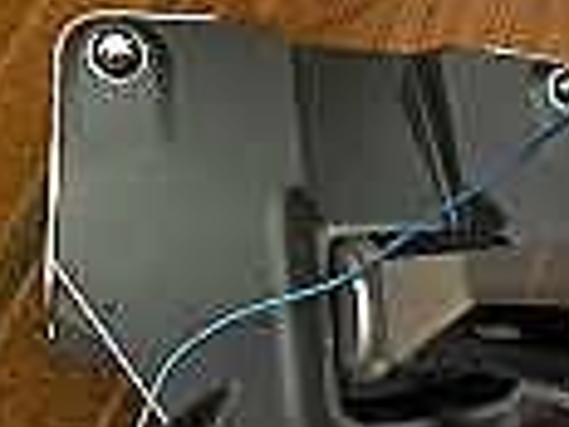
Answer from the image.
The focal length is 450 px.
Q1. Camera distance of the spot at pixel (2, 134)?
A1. Roughly 668 millimetres.

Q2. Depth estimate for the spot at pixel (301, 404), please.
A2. 371 millimetres, roughly.

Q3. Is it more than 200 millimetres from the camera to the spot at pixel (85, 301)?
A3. Yep.

